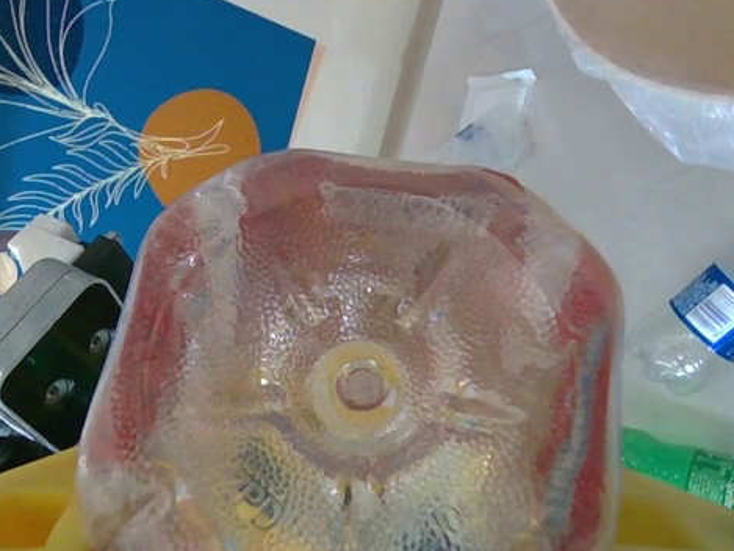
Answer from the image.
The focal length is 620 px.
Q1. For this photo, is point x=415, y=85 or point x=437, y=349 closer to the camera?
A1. Point x=437, y=349 is closer.

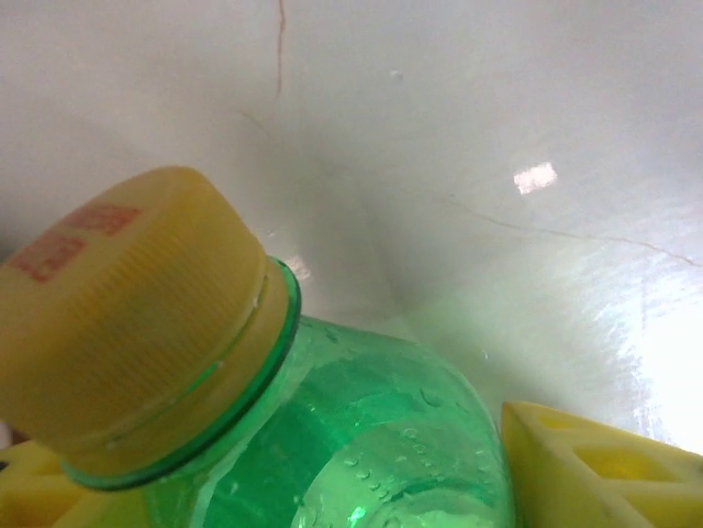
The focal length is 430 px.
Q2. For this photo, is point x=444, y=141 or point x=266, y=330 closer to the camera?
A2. Point x=266, y=330 is closer.

